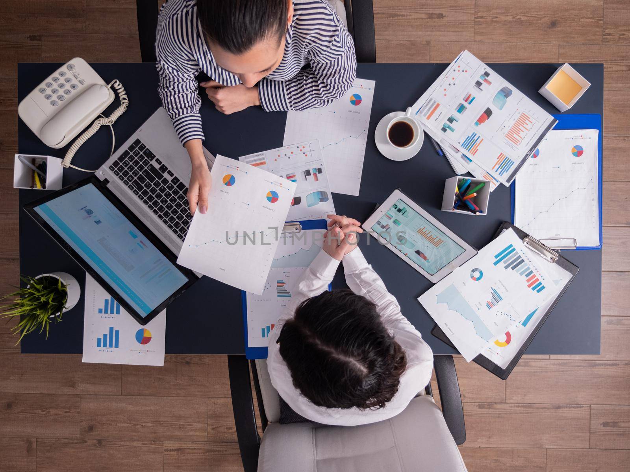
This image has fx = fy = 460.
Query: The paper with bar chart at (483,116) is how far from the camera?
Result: 113.5 cm
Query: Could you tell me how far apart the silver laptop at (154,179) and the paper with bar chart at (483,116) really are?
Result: 82.2 cm
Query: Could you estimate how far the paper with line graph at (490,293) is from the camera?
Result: 112.9 cm
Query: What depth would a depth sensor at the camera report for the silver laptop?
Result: 112.2 cm
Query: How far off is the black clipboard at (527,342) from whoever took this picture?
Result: 113.0 cm
